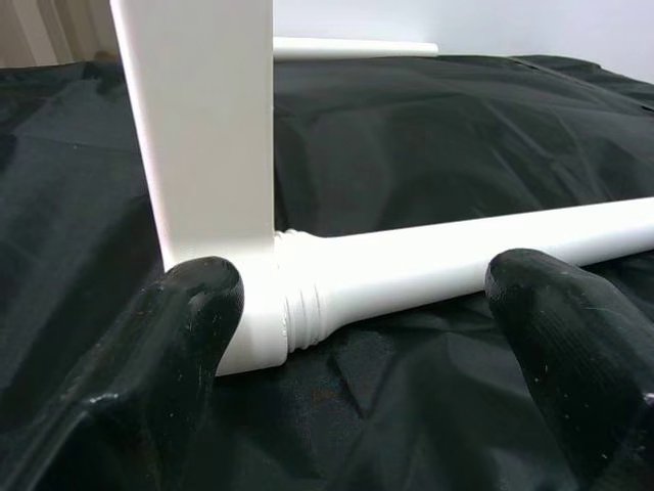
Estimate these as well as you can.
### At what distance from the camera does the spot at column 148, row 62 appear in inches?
3.9 inches

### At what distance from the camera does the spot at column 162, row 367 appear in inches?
2.4 inches

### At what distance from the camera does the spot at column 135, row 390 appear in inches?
2.2 inches

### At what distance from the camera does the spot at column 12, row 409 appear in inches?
4.7 inches

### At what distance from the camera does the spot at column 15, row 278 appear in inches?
6.5 inches

